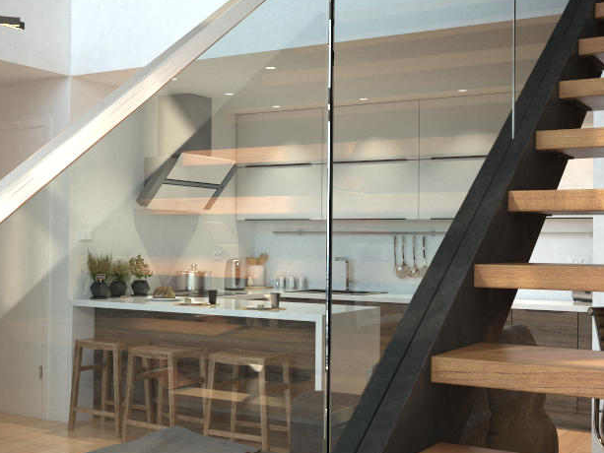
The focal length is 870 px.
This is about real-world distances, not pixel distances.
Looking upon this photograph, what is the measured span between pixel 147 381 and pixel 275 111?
46 cm

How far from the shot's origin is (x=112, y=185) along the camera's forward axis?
3.19ft

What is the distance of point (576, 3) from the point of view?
300 centimetres

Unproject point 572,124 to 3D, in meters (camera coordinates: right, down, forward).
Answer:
(0.84, -0.32, 2.76)

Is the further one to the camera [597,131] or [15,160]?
[15,160]

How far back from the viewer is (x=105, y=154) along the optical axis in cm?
96

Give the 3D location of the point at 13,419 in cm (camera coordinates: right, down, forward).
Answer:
(-28, 19, 84)

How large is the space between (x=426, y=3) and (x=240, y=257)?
852 mm

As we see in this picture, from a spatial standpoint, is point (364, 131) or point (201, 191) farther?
point (364, 131)

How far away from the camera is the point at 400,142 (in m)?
1.69

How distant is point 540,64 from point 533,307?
12.7 ft

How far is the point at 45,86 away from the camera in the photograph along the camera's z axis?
610 centimetres

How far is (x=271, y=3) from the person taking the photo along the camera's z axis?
1.27 meters

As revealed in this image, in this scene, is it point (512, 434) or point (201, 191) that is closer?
point (201, 191)

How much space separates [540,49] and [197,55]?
173 centimetres

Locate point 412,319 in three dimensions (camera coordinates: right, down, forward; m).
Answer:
(0.22, 0.18, 1.74)

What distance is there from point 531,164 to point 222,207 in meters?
1.38

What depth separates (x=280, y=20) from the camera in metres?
1.29

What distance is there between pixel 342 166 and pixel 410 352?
0.44 metres

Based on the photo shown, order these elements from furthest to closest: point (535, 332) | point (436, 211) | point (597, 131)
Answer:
point (535, 332), point (597, 131), point (436, 211)

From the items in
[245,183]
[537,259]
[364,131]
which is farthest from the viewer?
[537,259]

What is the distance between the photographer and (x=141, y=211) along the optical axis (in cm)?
101

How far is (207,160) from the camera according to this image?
113cm
